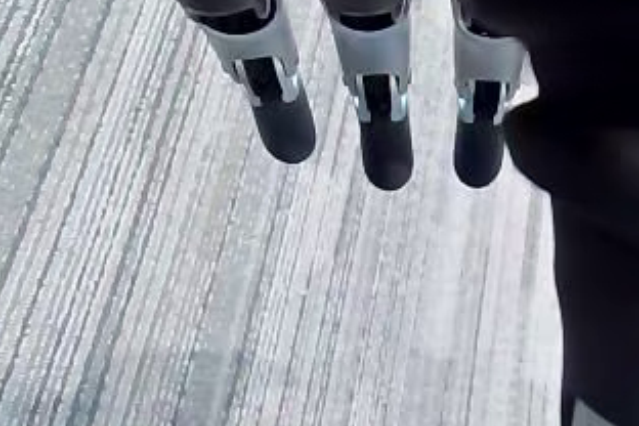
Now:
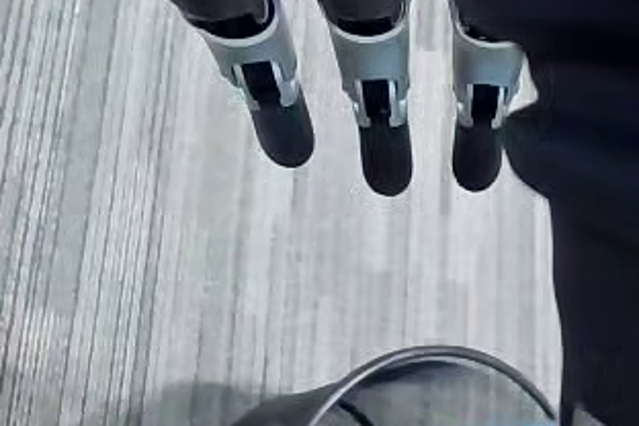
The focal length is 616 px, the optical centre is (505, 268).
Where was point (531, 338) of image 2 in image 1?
out of view
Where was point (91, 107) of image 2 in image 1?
[74, 51]
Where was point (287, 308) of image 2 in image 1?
[314, 396]
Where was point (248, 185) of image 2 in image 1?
[287, 205]
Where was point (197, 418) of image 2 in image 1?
out of view
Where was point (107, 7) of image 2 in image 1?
out of view
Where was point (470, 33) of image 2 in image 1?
on the gripper
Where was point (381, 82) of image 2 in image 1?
on the gripper
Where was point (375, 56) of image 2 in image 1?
on the gripper
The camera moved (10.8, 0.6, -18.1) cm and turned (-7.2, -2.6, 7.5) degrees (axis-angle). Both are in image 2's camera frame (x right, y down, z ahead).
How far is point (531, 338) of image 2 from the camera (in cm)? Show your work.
Same point in image 1: out of view, so can't triangulate
Estimated depth ≈ 70.4 cm
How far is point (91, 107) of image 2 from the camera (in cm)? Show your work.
Same point in image 1: (74, 51)
Lens distortion: small
Corrected for the turn = (74, 51) rotated by (7.2, 2.6, -7.5) degrees = (66, 27)
Disparity in y = 27 - 107 = -80 px
Pixels from centre = 27 - 268 = -241 px
Depth = (focal length * move down - pixels from centre * move ahead) / disparity = (616 * 0.6 - (-241) * (-18.1)) / (-80) = (369.6 - 4362.1) / (-80) = -3992.5 / (-80) = 49.9 cm
